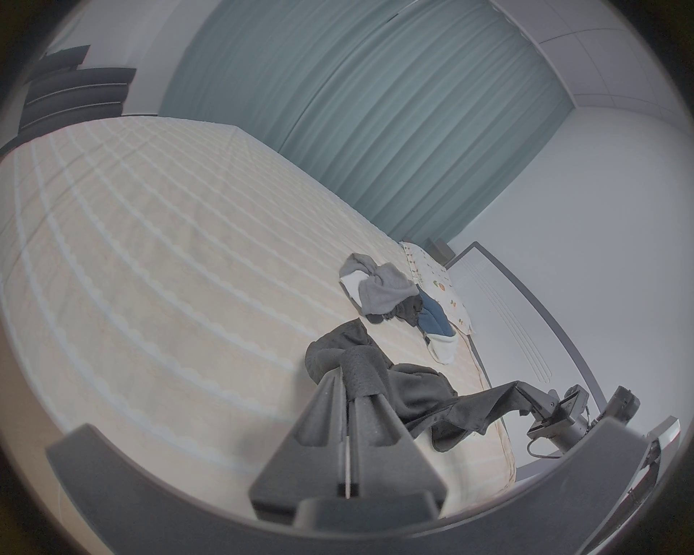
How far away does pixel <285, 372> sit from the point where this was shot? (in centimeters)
Estimated at 25.4 centimeters.
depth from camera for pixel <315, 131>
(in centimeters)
123.9 centimeters or so.
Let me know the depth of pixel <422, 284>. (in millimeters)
Around 933 millimeters.
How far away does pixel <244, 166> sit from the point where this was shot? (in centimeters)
It's about 62.6 centimeters away.
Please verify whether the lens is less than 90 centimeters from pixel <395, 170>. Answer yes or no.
No.
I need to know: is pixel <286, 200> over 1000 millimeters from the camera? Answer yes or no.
No.
